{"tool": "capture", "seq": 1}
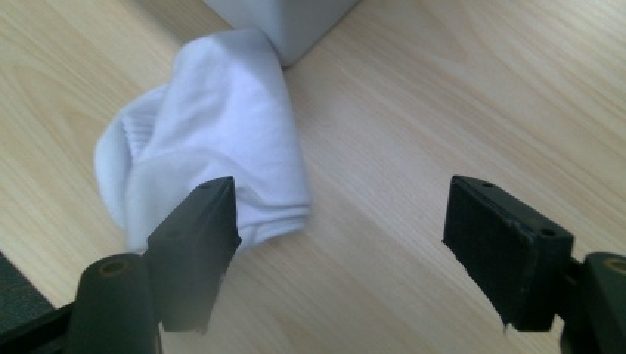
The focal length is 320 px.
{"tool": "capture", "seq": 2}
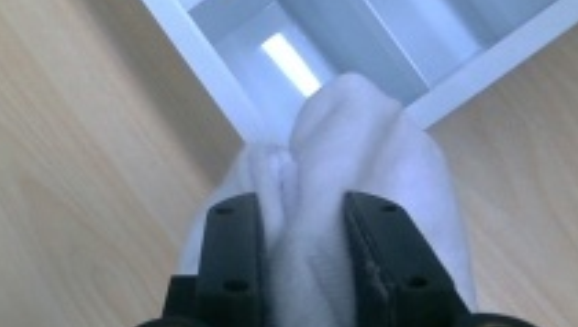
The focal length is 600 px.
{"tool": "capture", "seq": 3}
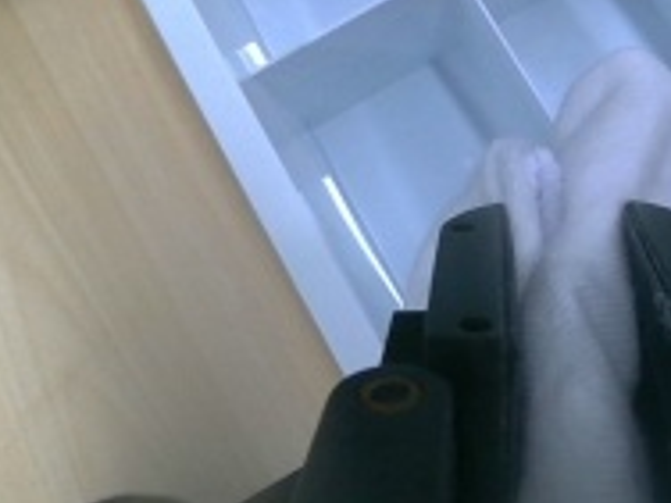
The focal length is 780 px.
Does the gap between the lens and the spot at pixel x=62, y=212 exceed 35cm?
No.
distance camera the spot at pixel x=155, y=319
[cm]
25.2
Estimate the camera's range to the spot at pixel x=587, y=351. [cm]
8.6
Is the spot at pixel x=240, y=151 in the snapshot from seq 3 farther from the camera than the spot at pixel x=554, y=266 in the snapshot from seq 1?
Yes.
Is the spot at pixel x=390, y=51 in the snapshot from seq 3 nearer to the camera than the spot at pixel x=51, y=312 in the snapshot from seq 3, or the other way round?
spot at pixel x=390, y=51 in the snapshot from seq 3
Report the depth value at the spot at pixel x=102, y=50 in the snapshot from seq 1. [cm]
17.9
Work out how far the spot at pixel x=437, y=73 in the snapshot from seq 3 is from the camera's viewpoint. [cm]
23.5
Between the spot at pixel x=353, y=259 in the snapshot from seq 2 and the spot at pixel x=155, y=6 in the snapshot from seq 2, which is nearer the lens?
spot at pixel x=353, y=259 in the snapshot from seq 2
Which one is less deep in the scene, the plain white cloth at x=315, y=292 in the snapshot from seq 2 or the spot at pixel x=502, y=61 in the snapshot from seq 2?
plain white cloth at x=315, y=292 in the snapshot from seq 2
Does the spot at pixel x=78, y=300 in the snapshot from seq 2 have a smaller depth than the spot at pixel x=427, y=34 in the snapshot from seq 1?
No.
